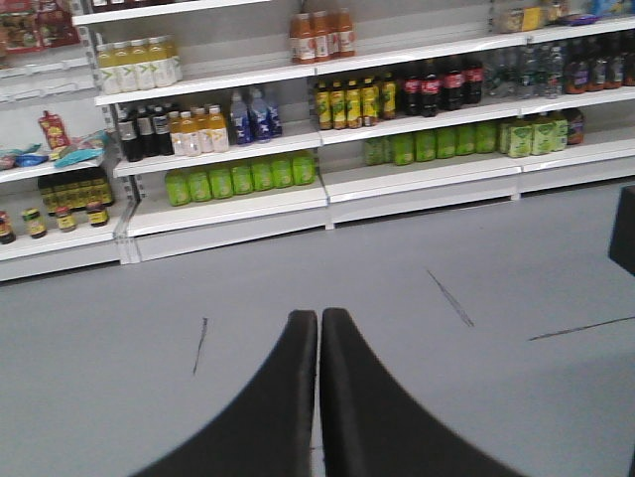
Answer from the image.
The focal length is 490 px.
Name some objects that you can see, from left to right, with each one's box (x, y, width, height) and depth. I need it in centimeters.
- white shelf: [0, 155, 104, 29]; 201.2 cm
- small jar: [22, 208, 25, 30]; 215.3 cm
- small jar: [56, 206, 20, 27]; 218.9 cm
- small jar: [86, 201, 23, 26]; 220.8 cm
- white shelf: [113, 121, 208, 56]; 222.7 cm
- pale yellow bottle: [113, 42, 25, 50]; 195.5 cm
- white shelf: [128, 180, 198, 57]; 224.6 cm
- pale yellow bottle: [131, 39, 25, 51]; 195.9 cm
- green bottle: [165, 169, 25, 38]; 224.8 cm
- pale yellow bottle: [193, 107, 20, 46]; 207.2 cm
- blue bottle: [230, 91, 23, 54]; 210.3 cm
- white shelf: [322, 154, 199, 49]; 230.4 cm
- green bottle: [415, 129, 22, 33]; 237.5 cm
- dark soda bottle: [421, 59, 20, 58]; 214.4 cm
- green bottle: [436, 127, 20, 32]; 237.3 cm
- dark soda bottle: [442, 55, 22, 55]; 218.4 cm
- green bottle: [456, 123, 19, 33]; 237.9 cm
- dark soda bottle: [463, 56, 20, 48]; 223.1 cm

